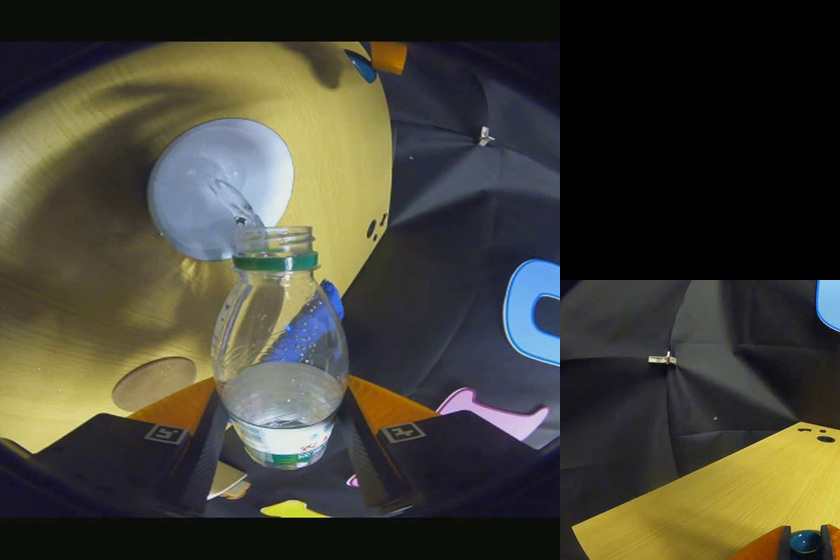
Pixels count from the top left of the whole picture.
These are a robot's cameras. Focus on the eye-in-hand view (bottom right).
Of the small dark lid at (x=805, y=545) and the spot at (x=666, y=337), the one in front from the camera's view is the small dark lid at (x=805, y=545).
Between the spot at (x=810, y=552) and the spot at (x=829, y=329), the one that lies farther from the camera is the spot at (x=829, y=329).
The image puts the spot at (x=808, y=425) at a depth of 0.600 metres.
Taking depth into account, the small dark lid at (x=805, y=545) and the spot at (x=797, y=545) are 0.005 metres apart.
